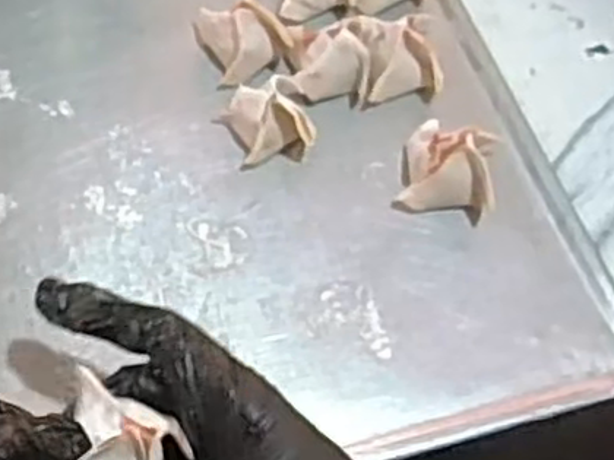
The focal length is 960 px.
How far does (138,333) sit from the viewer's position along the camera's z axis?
356 mm

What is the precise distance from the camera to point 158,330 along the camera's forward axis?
35.5 cm

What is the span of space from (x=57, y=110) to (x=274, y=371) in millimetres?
176

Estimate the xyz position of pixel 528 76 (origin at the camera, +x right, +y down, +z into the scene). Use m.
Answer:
(0.111, -0.081, 0.553)

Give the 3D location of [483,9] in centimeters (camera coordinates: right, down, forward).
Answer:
(9.1, -12.1, 56.7)

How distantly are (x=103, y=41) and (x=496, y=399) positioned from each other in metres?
0.268

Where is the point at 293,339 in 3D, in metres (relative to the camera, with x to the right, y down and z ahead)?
(-0.009, 0.052, 0.465)

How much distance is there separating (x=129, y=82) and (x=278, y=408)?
0.230 meters

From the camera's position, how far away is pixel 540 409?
467mm

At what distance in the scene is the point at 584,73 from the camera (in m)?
0.559

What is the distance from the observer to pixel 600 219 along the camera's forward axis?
0.516 m

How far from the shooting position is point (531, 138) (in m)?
0.529

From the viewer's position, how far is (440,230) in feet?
1.649

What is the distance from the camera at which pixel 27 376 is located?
1.424 feet

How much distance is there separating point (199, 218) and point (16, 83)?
124mm

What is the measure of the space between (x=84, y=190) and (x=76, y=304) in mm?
126

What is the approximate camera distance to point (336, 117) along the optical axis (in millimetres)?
523
